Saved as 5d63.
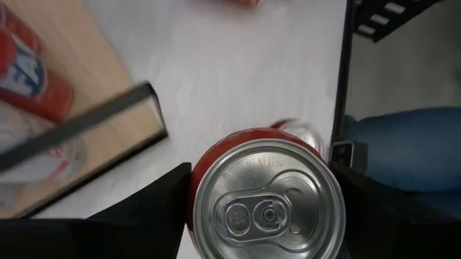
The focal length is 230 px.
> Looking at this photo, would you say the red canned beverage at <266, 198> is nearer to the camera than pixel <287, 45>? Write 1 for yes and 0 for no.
1
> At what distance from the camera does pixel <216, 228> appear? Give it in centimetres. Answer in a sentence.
Pixel <216, 228> is at a depth of 7.9 cm.
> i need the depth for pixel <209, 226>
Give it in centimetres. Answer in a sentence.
Pixel <209, 226> lies at roughly 7.9 cm from the camera.
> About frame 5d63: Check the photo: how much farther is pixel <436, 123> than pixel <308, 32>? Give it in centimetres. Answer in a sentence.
Taking pixel <308, 32> as the reference, pixel <436, 123> is farther away by 11.0 cm.
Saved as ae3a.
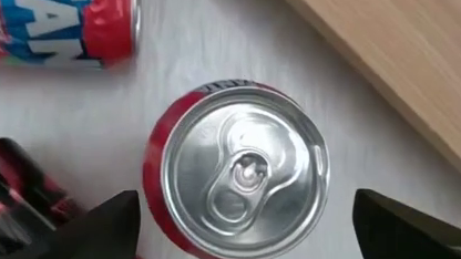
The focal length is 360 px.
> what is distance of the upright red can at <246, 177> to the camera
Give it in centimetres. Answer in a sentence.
The upright red can at <246, 177> sits 12.2 cm from the camera.
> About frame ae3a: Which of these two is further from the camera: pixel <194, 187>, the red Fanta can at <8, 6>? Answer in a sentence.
Of pixel <194, 187> and the red Fanta can at <8, 6>, the one sitting further away is the red Fanta can at <8, 6>.
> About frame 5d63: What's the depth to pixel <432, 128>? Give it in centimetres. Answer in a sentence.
Pixel <432, 128> appears at a camera distance of 50.3 cm.
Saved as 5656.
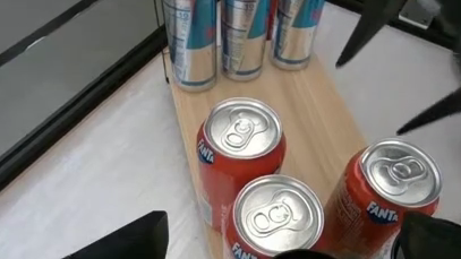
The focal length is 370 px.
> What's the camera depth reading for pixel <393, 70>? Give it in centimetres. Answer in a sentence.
In camera coordinates, pixel <393, 70> has a depth of 54.9 cm.
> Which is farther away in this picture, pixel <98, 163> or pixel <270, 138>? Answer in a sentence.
Seen from the camera, of pixel <98, 163> and pixel <270, 138> the further one is pixel <98, 163>.
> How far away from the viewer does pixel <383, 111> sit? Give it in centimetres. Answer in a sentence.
In this image, the depth of pixel <383, 111> is roughly 49.6 cm.
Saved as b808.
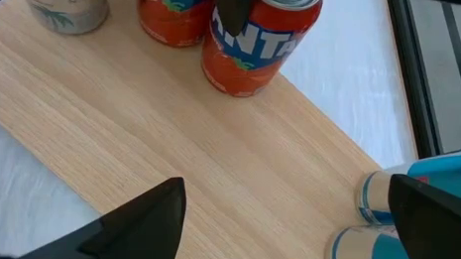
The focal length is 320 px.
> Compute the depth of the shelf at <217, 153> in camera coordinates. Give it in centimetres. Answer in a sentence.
From the look of it, the shelf at <217, 153> is 28.0 cm from the camera.
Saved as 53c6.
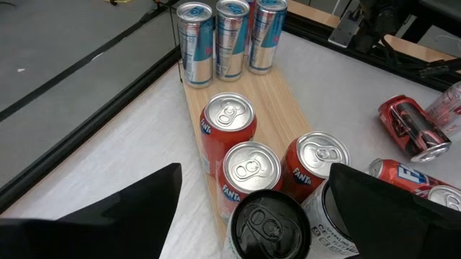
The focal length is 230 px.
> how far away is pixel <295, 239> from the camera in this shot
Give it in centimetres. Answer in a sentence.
Along the camera's viewing axis, pixel <295, 239> is 15.2 cm out.
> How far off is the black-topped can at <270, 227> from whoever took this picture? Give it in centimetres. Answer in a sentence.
The black-topped can at <270, 227> appears at a camera distance of 15.6 cm.
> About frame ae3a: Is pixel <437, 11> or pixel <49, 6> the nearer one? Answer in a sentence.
Comparing pixel <437, 11> with pixel <49, 6>, the nearer to the camera is pixel <49, 6>.
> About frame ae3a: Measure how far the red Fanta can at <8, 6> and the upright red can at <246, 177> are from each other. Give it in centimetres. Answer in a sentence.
The estimated distance from the upright red can at <246, 177> to the red Fanta can at <8, 6> is 13.3 cm.
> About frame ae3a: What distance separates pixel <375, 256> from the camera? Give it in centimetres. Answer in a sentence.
The distance between the lens and pixel <375, 256> is 9.4 cm.
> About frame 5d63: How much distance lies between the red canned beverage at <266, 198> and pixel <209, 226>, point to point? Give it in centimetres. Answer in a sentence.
The segment joining the red canned beverage at <266, 198> and pixel <209, 226> has a length of 2.2 cm.
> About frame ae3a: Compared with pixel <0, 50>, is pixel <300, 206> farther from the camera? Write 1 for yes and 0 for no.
0
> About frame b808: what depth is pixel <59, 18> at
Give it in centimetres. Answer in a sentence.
From the lens, pixel <59, 18> is about 25.4 cm away.
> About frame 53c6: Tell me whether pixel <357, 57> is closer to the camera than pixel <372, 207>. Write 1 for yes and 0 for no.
0
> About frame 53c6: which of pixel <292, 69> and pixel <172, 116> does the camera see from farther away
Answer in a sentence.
Given pixel <292, 69> and pixel <172, 116>, the farther one from the lens is pixel <292, 69>.
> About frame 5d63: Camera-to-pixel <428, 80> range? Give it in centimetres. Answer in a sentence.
From where the picture was taken, pixel <428, 80> is about 145.2 cm away.
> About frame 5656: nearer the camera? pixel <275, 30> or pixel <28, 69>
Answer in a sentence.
Comparing how far pixel <275, 30> and pixel <28, 69> are from the camera, the nearer is pixel <275, 30>.
